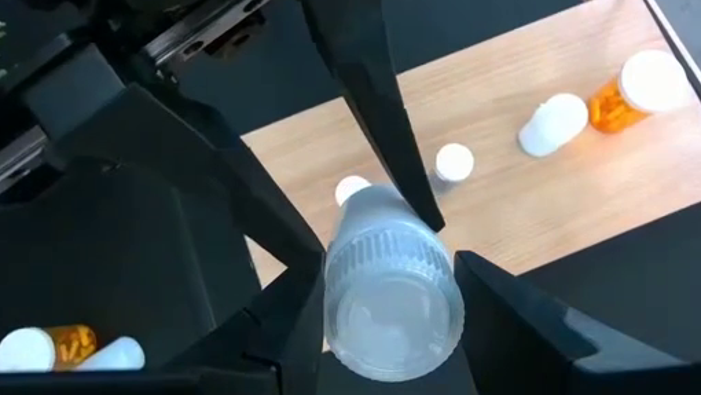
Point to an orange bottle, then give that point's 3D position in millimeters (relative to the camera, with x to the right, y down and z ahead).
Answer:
[621, 99], at (200, -72, 324)

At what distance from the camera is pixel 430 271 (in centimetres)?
9.5

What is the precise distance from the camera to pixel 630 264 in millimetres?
392

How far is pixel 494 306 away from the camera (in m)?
0.080

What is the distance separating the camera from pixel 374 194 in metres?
0.141

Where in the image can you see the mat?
(99, 251)

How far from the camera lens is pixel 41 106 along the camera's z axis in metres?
0.101

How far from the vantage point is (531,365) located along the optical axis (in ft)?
0.221

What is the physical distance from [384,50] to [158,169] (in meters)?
0.062

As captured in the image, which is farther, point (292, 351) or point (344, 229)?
point (344, 229)

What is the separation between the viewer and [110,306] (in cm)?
42.3

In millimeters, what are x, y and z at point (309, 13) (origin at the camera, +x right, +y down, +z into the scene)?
(-9, -42, 103)

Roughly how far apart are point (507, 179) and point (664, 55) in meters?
0.139

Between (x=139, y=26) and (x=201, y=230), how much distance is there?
0.339 metres

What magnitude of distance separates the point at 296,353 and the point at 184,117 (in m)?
0.066

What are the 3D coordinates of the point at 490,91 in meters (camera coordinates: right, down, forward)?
(0.121, -0.092, 0.385)

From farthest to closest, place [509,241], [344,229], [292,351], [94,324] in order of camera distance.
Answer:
[94,324]
[509,241]
[344,229]
[292,351]

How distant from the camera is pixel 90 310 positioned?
0.424 meters

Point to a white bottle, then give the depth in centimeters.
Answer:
(553, 123), 31.8 centimeters

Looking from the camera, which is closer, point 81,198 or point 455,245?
point 455,245
